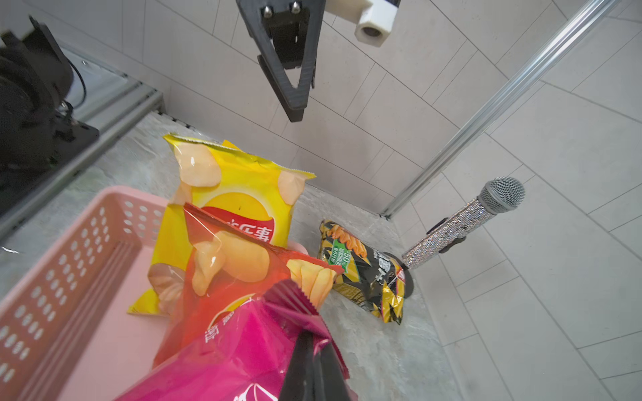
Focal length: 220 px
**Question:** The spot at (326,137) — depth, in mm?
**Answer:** Estimated at 611mm.

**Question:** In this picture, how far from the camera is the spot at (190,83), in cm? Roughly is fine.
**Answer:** 52cm, roughly.

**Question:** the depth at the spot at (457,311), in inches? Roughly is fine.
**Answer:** Looks like 19in.

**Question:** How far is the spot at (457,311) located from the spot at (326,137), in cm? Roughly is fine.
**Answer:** Best guess: 50cm.

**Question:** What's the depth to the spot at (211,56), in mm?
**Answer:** Estimated at 489mm.

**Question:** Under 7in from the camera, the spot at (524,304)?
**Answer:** no

